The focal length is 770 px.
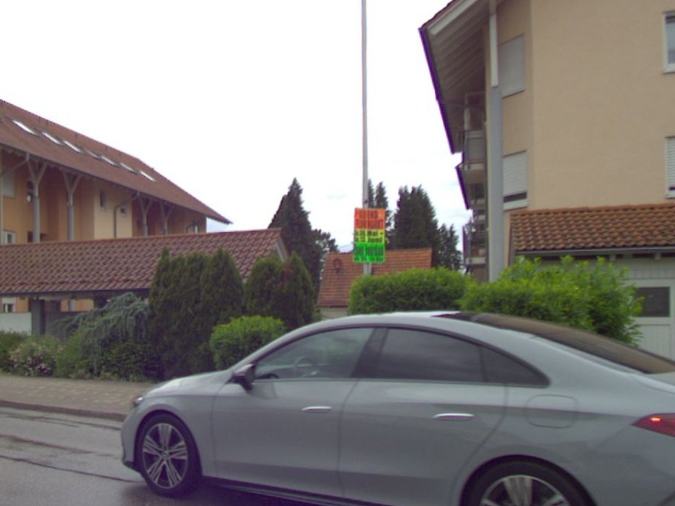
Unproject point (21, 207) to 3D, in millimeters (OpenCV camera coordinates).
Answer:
(-13953, -2048, 32433)

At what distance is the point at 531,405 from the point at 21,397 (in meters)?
9.78

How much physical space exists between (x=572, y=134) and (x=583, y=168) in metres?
0.82

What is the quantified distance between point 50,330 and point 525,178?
1254 cm

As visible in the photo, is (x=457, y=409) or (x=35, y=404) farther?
(x=35, y=404)

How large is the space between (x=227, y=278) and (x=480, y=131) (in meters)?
12.1

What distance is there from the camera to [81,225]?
3763 cm

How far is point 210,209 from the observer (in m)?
54.6

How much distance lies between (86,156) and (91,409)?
31.3 meters

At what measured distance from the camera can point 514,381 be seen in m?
4.51

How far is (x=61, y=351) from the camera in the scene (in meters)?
16.4

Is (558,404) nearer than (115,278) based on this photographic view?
Yes

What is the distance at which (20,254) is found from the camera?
2078 centimetres

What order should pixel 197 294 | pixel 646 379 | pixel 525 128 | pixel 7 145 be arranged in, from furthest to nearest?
1. pixel 7 145
2. pixel 525 128
3. pixel 197 294
4. pixel 646 379

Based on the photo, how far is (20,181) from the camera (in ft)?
107

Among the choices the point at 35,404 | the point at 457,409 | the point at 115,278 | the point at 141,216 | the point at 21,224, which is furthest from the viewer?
the point at 141,216

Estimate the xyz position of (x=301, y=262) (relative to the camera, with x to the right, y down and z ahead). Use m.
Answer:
(-0.73, 0.18, 14.88)

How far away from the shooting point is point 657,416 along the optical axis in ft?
13.3

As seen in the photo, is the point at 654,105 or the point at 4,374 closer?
the point at 4,374

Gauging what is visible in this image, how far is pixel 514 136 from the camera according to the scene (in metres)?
20.4

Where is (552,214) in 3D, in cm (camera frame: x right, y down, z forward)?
(408, -71, 1654)

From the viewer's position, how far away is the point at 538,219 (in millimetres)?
15981

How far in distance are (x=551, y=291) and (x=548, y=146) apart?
9.61 metres
